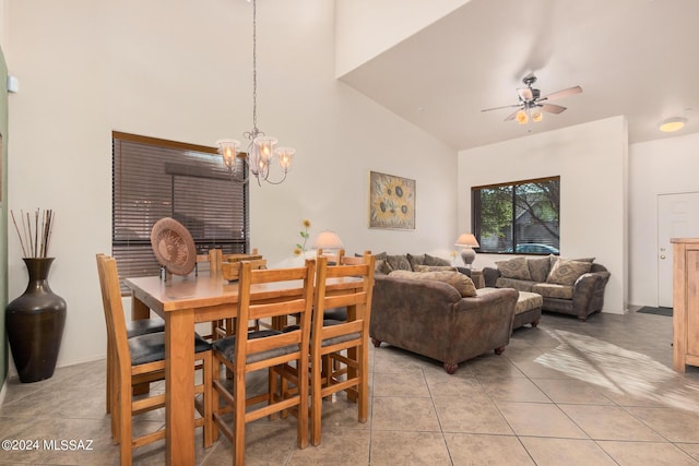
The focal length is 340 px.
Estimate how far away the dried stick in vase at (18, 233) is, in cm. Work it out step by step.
Endpoints: (11, 209), (25, 257)
True size: about 40.8 cm
Apparent size = sqrt((25 - 11)^2 + (257 - 209)^2) = 50 px
Distance from the camera = focal length * true size / apparent size = 340 * 40.8 / 50 = 277.4 cm
